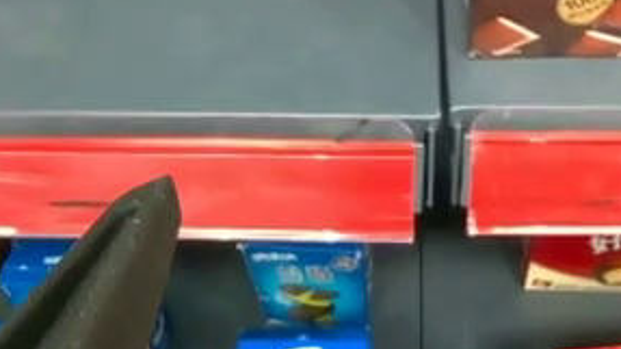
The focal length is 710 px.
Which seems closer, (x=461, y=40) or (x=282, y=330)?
(x=461, y=40)

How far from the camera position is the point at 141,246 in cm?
10.9

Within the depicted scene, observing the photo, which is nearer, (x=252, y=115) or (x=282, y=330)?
(x=252, y=115)

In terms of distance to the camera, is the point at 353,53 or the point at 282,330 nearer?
the point at 353,53

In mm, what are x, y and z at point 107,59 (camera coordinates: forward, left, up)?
(293, 78, 44)

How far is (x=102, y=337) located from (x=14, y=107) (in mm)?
207

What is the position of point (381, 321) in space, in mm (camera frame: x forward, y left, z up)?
(626, -64, -131)

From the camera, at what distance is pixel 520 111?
0.248 meters

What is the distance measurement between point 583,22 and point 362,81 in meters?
0.082

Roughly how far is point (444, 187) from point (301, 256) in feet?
0.974

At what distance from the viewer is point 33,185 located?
27.9 centimetres

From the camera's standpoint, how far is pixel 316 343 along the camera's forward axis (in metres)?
0.490

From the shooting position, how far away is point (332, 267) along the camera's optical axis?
1.821 feet

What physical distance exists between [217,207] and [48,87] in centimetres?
7.9

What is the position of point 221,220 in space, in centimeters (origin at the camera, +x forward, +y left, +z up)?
(27.3, 3.3, -1.7)

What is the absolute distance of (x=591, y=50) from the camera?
10.12 inches

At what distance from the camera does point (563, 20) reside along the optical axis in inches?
9.78

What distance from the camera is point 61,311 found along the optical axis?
0.095 metres

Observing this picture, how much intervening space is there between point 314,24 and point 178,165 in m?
0.080

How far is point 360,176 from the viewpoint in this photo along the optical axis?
0.842ft

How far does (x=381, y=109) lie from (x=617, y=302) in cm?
44.8
